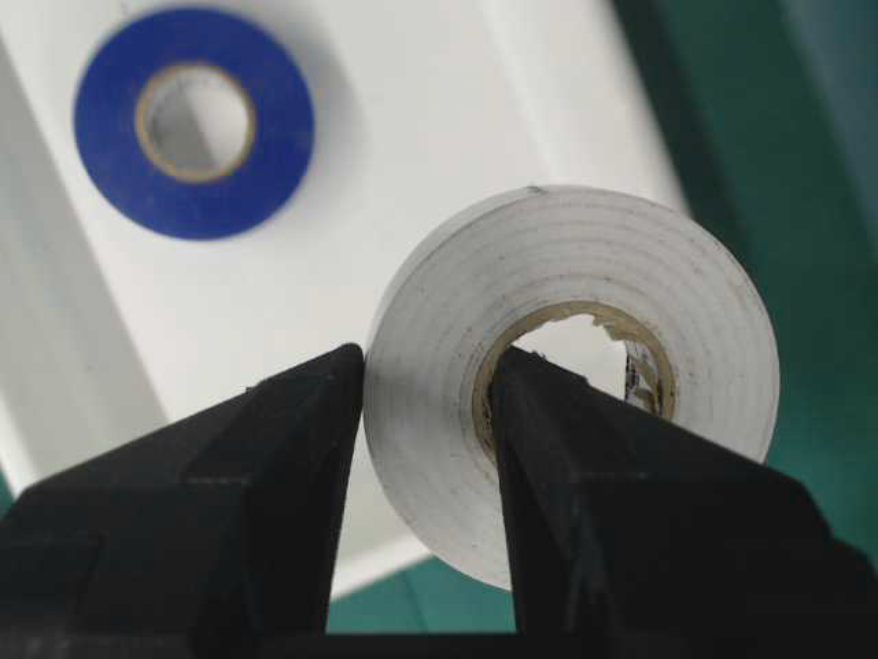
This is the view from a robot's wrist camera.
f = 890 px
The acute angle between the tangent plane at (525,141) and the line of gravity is 85°.
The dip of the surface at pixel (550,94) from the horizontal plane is 70°.
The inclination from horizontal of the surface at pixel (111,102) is 2°.
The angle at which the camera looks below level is 79°.
